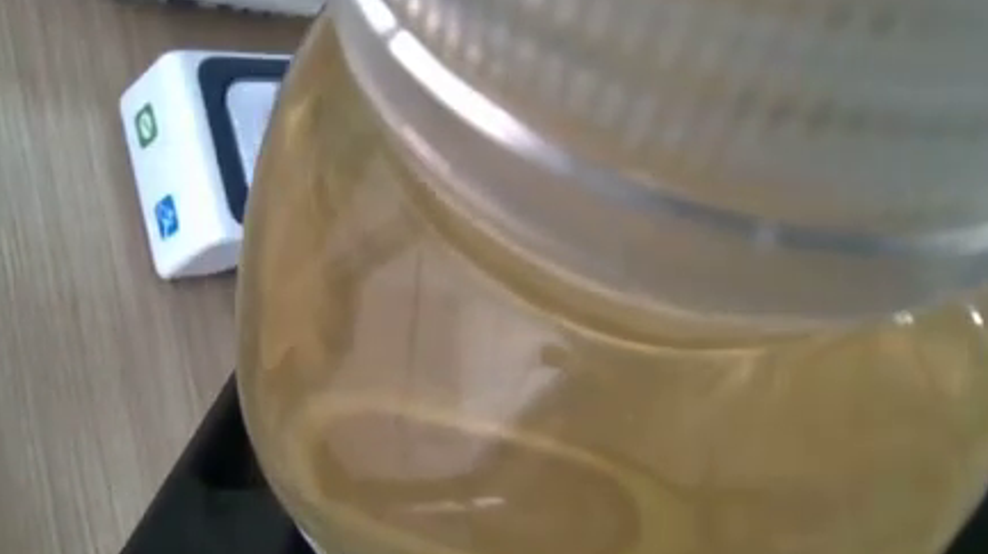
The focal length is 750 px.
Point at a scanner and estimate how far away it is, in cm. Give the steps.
Position in the image: (211, 163)
Edge pixels: (155, 270), (213, 51)
Span in the image = √((213 - 155)² + (270 - 51)²) = 227 px
Real span ≈ 10.0 cm
Depth = focal length · real span / span in the image = 750 · 10.0 / 227 = 33.0 cm
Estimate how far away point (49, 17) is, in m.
0.34
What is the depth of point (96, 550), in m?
0.30
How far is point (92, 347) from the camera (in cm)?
31.6
